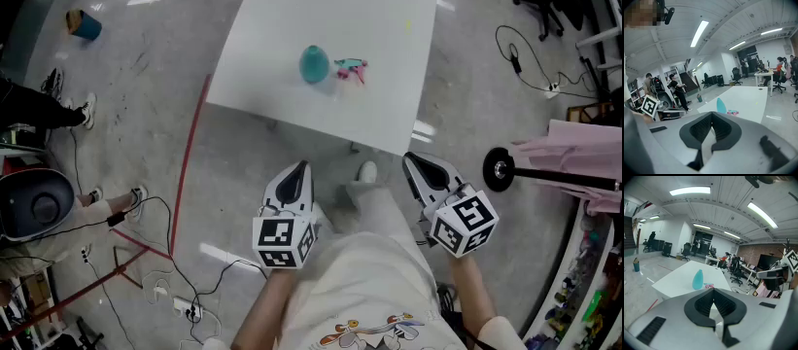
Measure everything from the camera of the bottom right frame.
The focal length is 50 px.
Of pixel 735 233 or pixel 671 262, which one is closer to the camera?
pixel 671 262

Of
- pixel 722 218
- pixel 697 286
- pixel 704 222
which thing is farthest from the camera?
pixel 704 222

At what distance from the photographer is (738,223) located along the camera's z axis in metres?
2.130

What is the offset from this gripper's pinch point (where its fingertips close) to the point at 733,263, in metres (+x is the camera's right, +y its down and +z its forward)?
(1.395, -0.002, 2.875)

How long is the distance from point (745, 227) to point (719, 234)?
2.658 meters

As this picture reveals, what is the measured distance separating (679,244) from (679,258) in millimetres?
937

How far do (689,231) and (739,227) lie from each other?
355.8 cm

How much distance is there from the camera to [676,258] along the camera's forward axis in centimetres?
295.5

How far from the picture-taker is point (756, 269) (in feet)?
7.499

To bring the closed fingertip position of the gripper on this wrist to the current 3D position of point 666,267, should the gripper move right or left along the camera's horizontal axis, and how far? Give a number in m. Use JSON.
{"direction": "left", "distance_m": 1.812}

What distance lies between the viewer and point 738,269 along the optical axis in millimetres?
2075

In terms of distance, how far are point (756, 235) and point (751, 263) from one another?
6.129 feet

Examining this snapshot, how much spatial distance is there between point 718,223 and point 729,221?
0.833m

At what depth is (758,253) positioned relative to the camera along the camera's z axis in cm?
247.7

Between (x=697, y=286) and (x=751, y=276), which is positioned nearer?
(x=697, y=286)

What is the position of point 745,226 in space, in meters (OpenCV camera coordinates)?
(1.843, -1.983, 2.064)

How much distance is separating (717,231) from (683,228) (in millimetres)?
2654

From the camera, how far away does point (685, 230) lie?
3.064 m

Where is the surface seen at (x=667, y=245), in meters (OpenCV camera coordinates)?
(-2.780, -1.090, 2.631)

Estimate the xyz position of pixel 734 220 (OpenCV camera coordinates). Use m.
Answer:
(1.167, -2.182, 2.028)

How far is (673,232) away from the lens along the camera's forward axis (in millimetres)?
2561

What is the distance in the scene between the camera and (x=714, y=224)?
309.6 centimetres

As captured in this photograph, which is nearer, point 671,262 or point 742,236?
point 671,262

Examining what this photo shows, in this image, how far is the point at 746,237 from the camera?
3.186 m

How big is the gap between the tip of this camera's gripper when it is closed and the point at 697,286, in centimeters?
27.4

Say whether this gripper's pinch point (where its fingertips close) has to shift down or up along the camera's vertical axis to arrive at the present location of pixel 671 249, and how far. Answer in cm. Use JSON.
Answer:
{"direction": "up", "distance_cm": 94.4}

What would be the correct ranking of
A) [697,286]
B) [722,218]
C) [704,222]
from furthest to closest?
[704,222] → [722,218] → [697,286]
